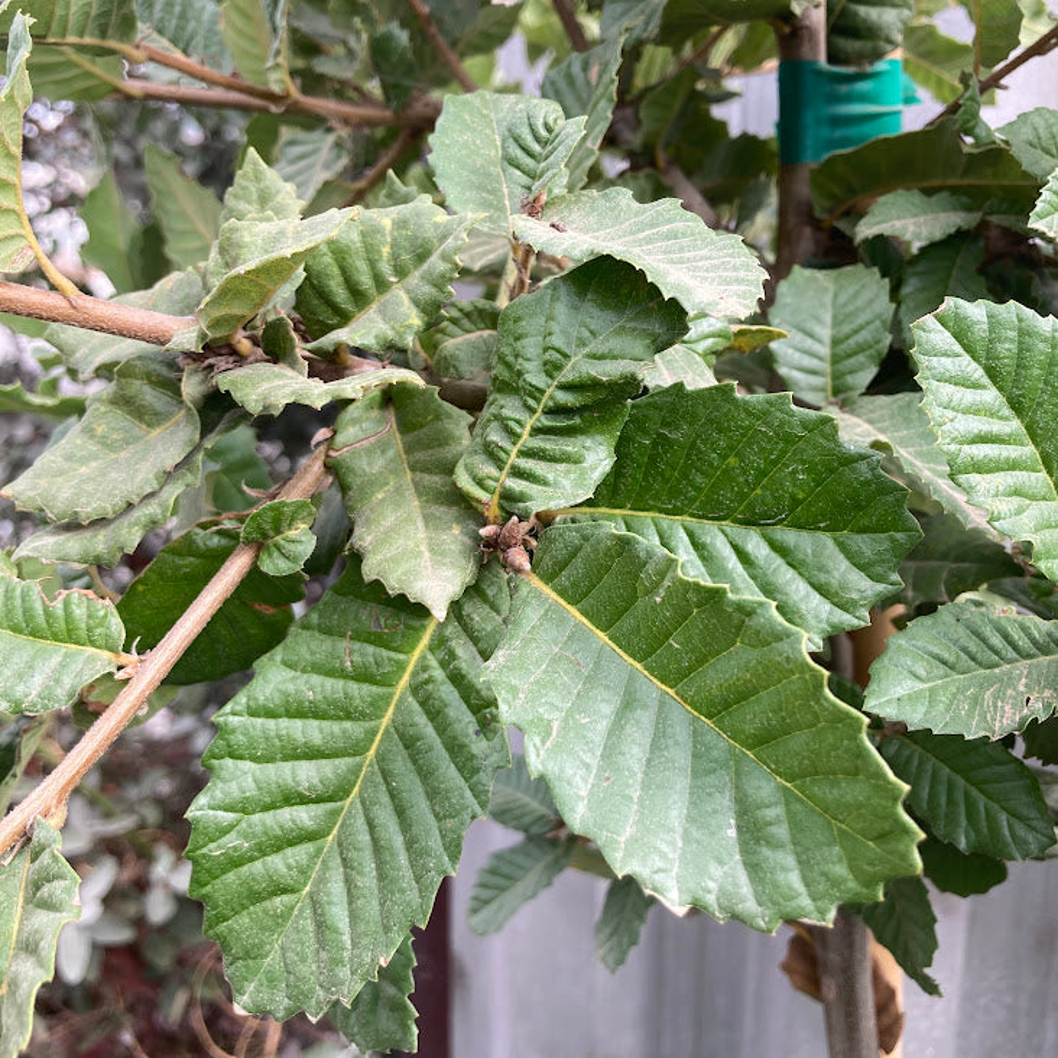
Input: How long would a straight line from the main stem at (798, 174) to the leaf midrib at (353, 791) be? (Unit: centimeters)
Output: I'd say 20 cm.
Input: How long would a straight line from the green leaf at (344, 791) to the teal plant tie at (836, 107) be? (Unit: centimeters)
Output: I'd say 21 cm.
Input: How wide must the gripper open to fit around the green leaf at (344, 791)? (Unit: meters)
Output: My estimate is 0.05 m.
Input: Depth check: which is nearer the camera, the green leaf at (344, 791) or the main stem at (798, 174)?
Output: The green leaf sits closer.
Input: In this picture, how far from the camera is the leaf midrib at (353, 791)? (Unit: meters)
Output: Estimated at 0.26 m.
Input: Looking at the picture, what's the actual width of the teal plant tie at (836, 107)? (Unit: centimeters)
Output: Looks like 2 cm.
